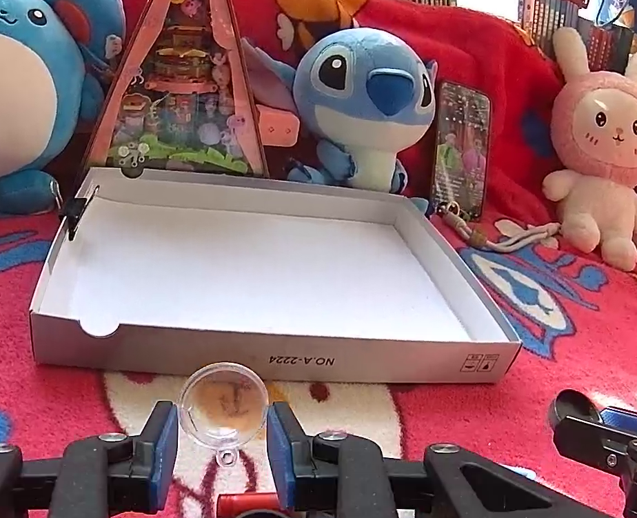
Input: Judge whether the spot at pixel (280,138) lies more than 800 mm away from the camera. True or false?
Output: False.
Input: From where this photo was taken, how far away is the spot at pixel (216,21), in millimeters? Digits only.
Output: 385
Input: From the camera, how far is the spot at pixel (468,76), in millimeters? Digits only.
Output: 601
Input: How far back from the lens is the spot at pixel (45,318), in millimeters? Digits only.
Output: 230
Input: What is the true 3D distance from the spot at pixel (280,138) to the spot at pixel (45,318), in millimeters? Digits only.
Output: 311
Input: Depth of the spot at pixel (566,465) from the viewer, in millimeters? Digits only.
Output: 281
